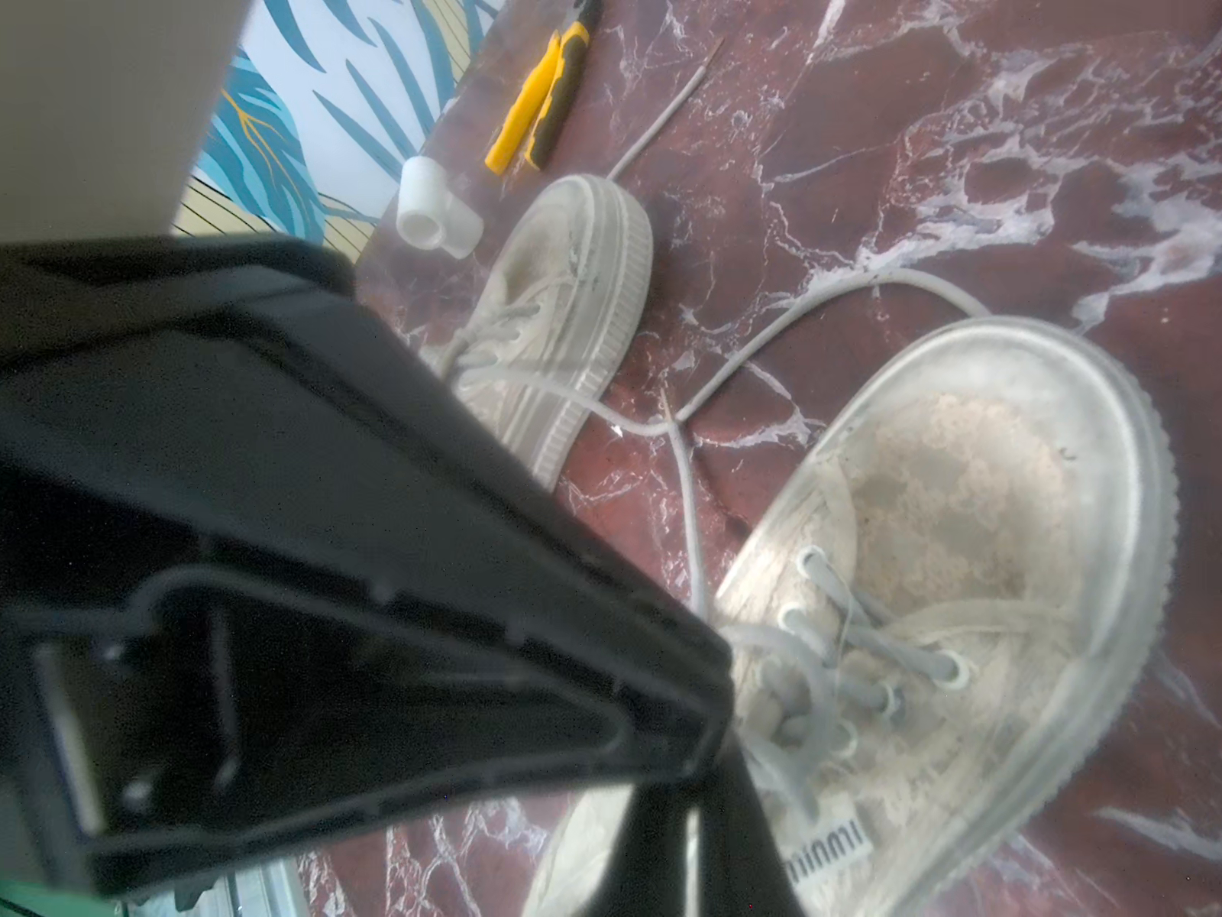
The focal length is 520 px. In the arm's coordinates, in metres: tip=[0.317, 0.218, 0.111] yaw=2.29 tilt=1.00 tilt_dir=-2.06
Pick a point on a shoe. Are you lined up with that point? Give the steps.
Shoe: at (555, 316)
Spot straight below the gripper: (690, 745)
Offset right in the picture ≈ -0.106 m
Offset up in the picture ≈ 0.170 m
Picture right, in the arm's axes = (cos(yaw), sin(yaw)) = (cos(2.29), sin(2.29)) = (-0.659, 0.752)
Picture up, in the arm's axes = (-sin(yaw), cos(yaw)) = (-0.752, -0.659)
Move = offset right × picture right + offset up × picture up = -0.106 × (-0.659, 0.752) + 0.170 × (-0.752, -0.659) = (-0.058, -0.192) m
New position = tip + move = (0.317, 0.218) + (-0.058, -0.192) = (0.259, 0.026) m
Distance to move = √((-0.058)² + (-0.192)²) = 0.201 m
Lined up (within 0.02 m)? 0.201 ≥ 0.02, so no
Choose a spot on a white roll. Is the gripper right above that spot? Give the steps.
White roll: at (438, 221)
Spot straight below the gripper: (690, 745)
Offset right in the picture ≈ -0.252 m
Offset up in the picture ≈ 0.316 m
Picture right, in the arm's axes = (cos(yaw), sin(yaw)) = (cos(2.29), sin(2.29)) = (-0.659, 0.752)
Picture up, in the arm's axes = (-sin(yaw), cos(yaw)) = (-0.752, -0.659)
Move = offset right × picture right + offset up × picture up = -0.252 × (-0.659, 0.752) + 0.316 × (-0.752, -0.659) = (-0.072, -0.398) m
New position = tip + move = (0.317, 0.218) + (-0.072, -0.398) = (0.245, -0.180) m
Distance to move = √((-0.072)² + (-0.398)²) = 0.404 m
Lined up (within 0.02 m)? 0.404 ≥ 0.02, so no
